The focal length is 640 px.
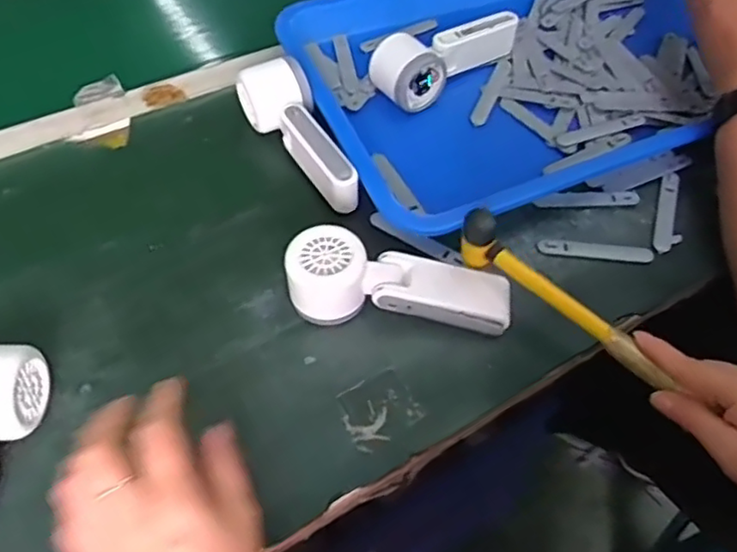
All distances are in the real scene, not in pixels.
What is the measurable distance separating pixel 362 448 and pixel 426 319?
10.8 cm

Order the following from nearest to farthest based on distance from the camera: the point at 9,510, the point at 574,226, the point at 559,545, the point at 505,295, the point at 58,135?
the point at 9,510
the point at 505,295
the point at 574,226
the point at 58,135
the point at 559,545

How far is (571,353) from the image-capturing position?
1.525 feet

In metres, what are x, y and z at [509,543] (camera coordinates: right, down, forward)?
(0.223, 0.420, 0.999)

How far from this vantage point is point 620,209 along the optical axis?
1.821 ft

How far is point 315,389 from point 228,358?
6.6 cm

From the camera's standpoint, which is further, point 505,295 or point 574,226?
point 574,226

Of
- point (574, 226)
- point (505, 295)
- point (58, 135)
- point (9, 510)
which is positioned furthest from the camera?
point (58, 135)

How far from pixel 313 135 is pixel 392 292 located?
16.6 centimetres

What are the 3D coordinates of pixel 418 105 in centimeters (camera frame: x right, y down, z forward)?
(4.9, -16.5, 61.3)

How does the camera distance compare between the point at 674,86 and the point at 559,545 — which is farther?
the point at 559,545

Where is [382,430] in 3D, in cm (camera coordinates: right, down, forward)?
(1.0, 10.5, 44.1)

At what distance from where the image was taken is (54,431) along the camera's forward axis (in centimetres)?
44.3

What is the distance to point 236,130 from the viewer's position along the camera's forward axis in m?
0.605

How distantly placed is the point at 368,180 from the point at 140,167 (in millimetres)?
204

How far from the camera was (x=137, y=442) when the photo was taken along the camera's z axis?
13.62 inches

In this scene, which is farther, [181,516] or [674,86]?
[674,86]

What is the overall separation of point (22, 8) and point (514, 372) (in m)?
0.852

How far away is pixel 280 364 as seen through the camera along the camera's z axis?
0.469m

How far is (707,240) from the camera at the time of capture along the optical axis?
0.521 meters

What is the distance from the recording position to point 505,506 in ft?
3.296

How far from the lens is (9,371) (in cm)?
41.4

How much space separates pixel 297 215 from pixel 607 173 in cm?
28.3
